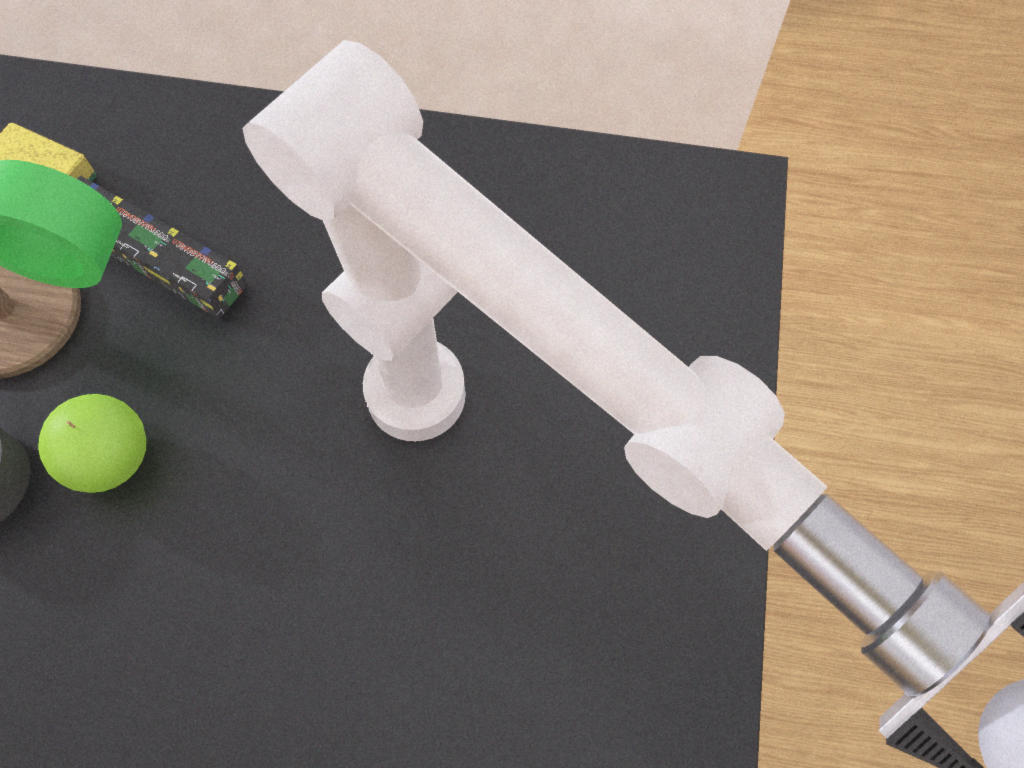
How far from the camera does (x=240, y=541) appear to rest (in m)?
0.755

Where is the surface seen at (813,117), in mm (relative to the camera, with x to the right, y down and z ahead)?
(635, -562, 1947)

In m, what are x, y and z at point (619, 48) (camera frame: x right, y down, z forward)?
(0.140, -0.437, 1.203)

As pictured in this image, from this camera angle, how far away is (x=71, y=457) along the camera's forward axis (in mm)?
712

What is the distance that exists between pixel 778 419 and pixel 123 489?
53.9cm

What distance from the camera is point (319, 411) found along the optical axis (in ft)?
2.628

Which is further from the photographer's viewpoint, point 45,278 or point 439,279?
point 45,278

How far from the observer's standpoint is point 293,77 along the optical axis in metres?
1.358

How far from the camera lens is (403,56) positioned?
4.203 ft

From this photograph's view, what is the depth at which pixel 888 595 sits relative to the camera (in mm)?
488

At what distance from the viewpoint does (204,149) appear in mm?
913

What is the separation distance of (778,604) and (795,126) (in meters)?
1.003

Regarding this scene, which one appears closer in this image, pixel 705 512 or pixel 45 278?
pixel 705 512

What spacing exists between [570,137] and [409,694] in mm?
546

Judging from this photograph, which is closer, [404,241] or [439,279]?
[404,241]

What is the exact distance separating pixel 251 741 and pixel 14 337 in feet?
1.349

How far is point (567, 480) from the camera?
0.776 metres
